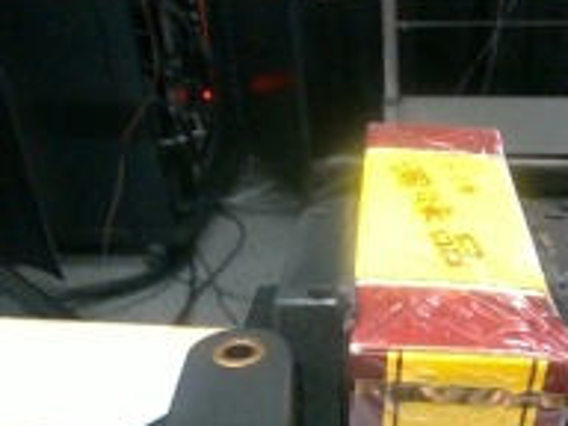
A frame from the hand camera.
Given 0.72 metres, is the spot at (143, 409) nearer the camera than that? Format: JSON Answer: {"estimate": true}
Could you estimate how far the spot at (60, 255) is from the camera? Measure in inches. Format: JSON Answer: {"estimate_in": 72.5}
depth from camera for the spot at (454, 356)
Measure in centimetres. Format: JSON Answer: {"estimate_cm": 6.4}
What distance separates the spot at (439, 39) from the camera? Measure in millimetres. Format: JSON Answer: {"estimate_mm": 1750}
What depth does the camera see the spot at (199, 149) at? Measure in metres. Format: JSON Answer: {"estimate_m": 1.931}
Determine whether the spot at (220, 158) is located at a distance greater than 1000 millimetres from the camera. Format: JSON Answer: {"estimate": true}
